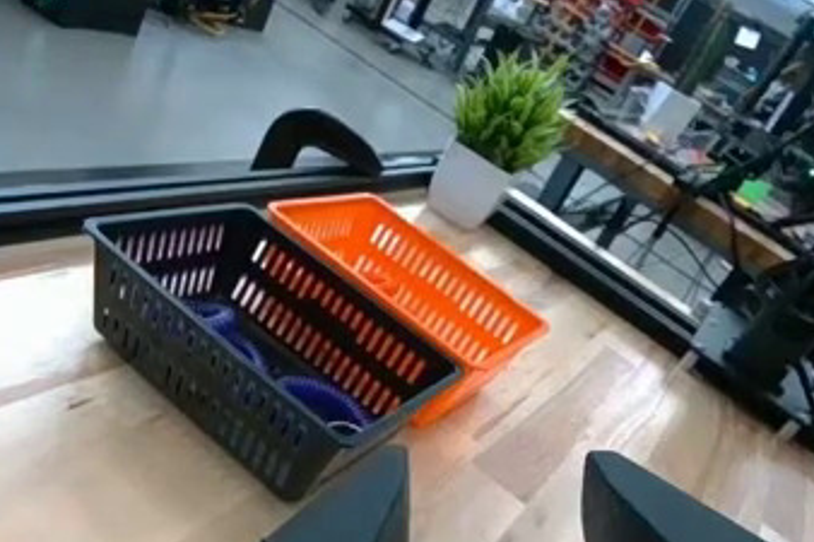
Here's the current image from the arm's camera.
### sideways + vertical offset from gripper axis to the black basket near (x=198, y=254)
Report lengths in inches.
It's 5.4 inches to the left and 1.3 inches down in the gripper's frame.

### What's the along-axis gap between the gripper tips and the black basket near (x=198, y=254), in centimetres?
30.1 centimetres.

